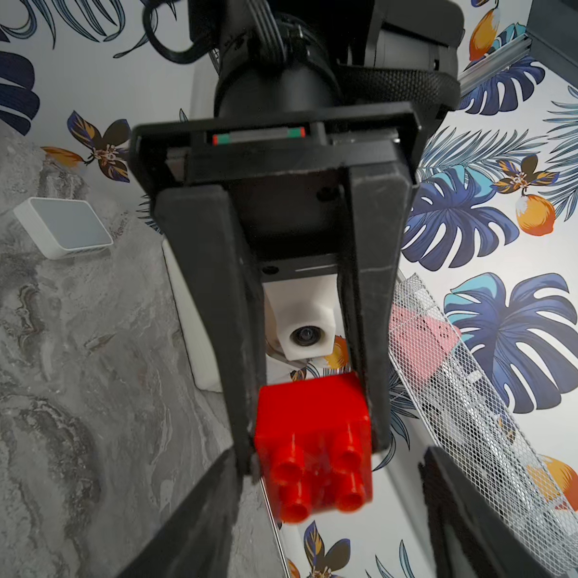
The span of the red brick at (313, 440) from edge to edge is 33 mm.
